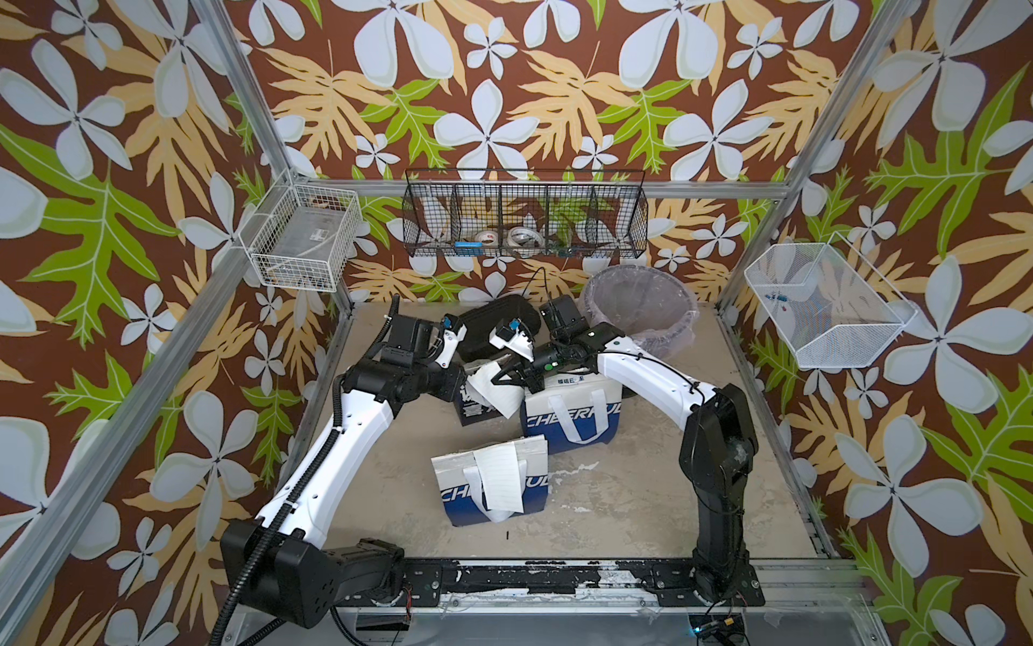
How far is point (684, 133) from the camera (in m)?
0.865
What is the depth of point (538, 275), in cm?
118.8
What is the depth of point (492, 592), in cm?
75.2
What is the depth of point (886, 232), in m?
0.712
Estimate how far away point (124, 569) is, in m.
0.542
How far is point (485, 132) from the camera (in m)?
0.866
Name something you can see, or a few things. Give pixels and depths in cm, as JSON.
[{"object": "black base rail", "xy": [578, 581], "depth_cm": 76.4}, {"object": "front white receipt", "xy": [498, 467], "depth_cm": 67.8}, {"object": "tape roll in basket", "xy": [525, 240], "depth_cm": 99.2}, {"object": "black wire basket", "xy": [457, 212], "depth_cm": 98.1}, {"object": "blue item in black basket", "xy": [462, 247], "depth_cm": 91.0}]
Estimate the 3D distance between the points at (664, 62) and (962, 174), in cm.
51.0
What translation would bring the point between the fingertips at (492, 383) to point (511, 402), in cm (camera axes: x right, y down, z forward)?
4.0, 4.3, 1.5
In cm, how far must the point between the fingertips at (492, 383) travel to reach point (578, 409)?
18.3
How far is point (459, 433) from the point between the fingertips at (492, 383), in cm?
22.1
